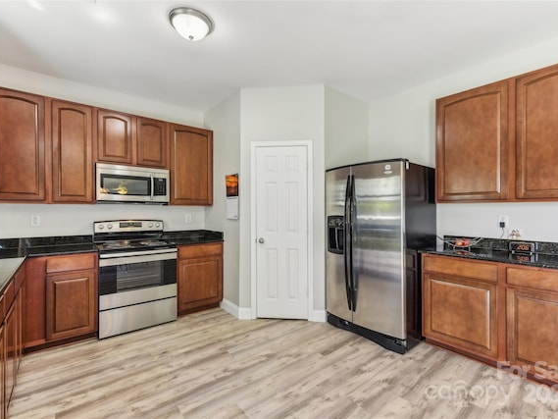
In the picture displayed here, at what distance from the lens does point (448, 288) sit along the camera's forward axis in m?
2.48

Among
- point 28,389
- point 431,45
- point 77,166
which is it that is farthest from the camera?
point 77,166

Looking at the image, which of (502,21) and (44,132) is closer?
(502,21)

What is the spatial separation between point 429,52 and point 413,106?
0.84m

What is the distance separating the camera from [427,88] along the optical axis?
10.6ft

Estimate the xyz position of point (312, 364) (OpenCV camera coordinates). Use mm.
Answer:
(284, 1300, 2376)

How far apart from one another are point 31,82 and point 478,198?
458 cm

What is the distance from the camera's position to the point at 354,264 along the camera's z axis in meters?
2.85

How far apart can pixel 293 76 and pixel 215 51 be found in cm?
87

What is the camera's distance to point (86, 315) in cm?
278

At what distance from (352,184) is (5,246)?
351cm

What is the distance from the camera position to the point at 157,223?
3.71 meters

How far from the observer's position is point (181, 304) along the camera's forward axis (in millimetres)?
3404

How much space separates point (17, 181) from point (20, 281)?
1032 millimetres

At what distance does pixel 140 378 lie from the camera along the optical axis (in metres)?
2.21

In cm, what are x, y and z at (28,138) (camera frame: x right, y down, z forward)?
(-236, -67, 274)

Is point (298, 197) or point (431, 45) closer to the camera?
point (431, 45)

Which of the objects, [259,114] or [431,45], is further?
[259,114]

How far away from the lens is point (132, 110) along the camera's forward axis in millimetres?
3664

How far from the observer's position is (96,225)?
326 centimetres

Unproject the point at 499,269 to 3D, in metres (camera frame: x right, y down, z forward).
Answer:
(1.73, 0.47, 2.18)

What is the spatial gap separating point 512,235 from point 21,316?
14.1ft

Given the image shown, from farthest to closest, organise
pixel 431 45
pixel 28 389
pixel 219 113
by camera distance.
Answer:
pixel 219 113 → pixel 431 45 → pixel 28 389
